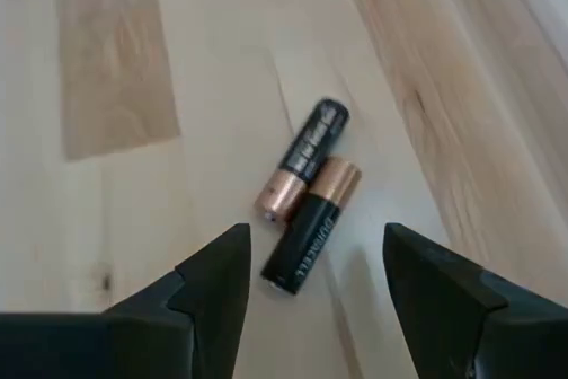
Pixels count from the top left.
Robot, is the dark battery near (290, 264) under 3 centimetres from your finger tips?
yep
